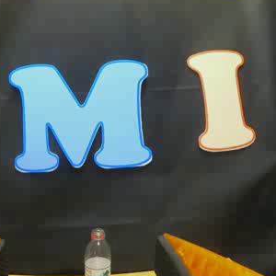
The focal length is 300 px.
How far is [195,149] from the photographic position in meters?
0.810

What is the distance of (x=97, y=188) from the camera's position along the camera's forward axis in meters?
0.764

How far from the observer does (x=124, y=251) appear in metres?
0.782

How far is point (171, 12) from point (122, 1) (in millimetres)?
155

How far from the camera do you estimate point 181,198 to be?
0.800 metres

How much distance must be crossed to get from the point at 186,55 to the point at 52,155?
1.621ft

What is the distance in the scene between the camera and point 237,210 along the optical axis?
821 millimetres

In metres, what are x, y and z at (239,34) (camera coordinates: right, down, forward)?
(0.345, -0.366, 0.867)

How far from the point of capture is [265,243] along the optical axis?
0.836 metres

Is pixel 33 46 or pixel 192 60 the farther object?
pixel 192 60

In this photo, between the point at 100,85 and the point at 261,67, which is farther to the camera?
the point at 261,67

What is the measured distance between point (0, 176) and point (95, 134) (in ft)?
0.929

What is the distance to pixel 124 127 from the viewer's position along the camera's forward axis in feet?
2.531

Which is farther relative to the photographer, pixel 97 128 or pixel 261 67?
pixel 261 67

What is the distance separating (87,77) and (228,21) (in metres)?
0.513

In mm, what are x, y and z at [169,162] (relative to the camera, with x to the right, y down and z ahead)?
(88, 75, 798)

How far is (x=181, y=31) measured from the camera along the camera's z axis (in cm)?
83.1

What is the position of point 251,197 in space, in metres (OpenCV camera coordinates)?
(0.345, 0.199, 0.823)

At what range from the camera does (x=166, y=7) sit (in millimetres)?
833

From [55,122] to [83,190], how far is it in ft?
0.699

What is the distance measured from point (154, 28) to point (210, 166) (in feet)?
1.571
